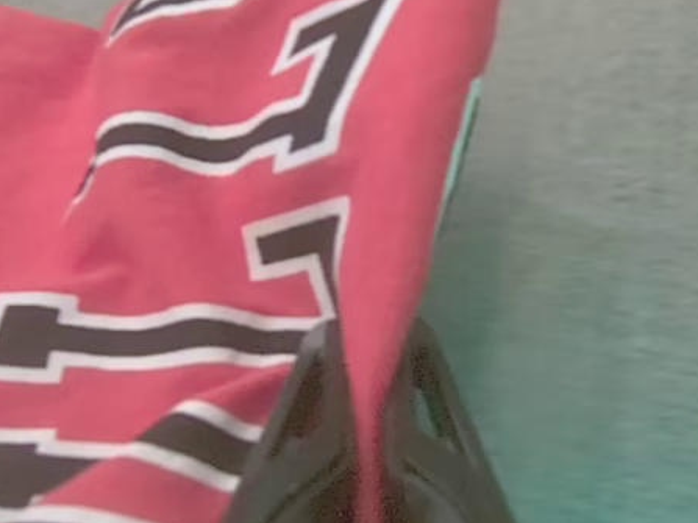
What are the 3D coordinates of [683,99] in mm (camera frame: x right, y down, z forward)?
(67, -32, 153)

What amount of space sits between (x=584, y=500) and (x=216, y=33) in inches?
3.79

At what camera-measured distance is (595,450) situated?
123 mm

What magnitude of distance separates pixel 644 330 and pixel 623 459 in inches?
0.91

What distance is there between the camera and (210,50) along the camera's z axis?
0.128m

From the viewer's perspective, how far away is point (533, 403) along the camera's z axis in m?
0.129

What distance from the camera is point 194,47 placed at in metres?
0.129

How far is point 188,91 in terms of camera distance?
0.415ft

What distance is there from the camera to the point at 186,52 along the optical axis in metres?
0.129

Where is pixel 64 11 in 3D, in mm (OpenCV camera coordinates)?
(-77, -68, 211)

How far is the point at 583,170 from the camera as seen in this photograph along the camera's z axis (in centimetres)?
14.9

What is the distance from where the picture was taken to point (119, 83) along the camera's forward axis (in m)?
0.131

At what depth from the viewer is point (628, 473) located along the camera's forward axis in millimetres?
120

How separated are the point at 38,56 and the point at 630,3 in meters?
0.127

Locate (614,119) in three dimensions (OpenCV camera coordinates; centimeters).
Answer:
(5.3, -2.8, 15.4)
